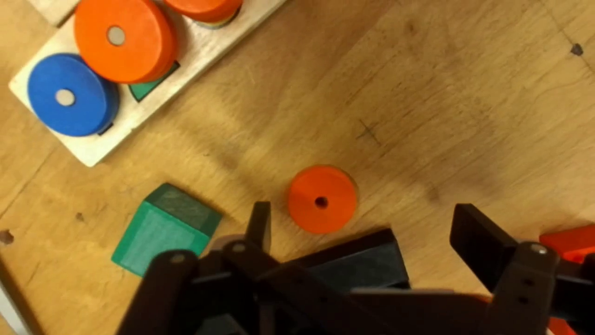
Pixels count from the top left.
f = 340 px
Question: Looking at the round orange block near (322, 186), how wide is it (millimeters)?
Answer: That'd be about 35 millimeters.

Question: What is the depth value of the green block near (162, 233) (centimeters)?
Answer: 16 centimeters from the camera.

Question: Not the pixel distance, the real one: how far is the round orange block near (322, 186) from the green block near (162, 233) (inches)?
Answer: Straight line: 3 inches.

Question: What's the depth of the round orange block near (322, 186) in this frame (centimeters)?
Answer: That's 17 centimeters.

